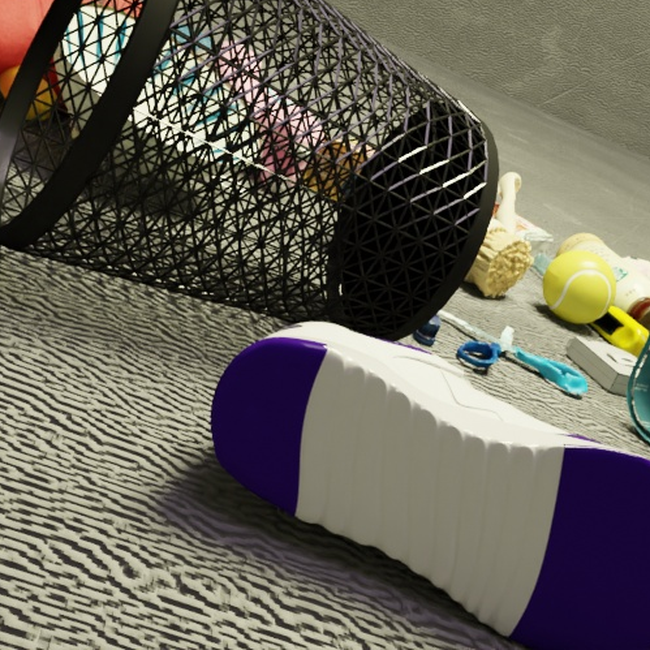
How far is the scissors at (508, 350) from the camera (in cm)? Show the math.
Edge pixels: (444, 310), (580, 397)
Physical size across the view ≈ 11.7 cm
Size in the image = sqrt((580 - 444)^2 + (397 - 310)^2) = 161 px
Focal length ≈ 1200 px
Depth = focal length * physical size / size in the image = 1200 * 11.7 / 161 = 87.2 cm
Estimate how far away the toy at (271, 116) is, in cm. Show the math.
Edge pixels: (229, 39), (289, 184)
Physical size across the view ≈ 14.0 cm
Size in the image = sqrt((289 - 229)^2 + (184 - 39)^2) = 157 px
Depth = focal length * physical size / size in the image = 1200 * 14.0 / 157 = 107.0 cm
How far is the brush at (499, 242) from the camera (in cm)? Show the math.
Edge pixels: (519, 174), (479, 292)
Physical size across the view ≈ 11.7 cm
Size in the image = sqrt((519 - 479)^2 + (292 - 174)^2) = 125 px
Depth = focal length * physical size / size in the image = 1200 * 11.7 / 125 = 112.3 cm
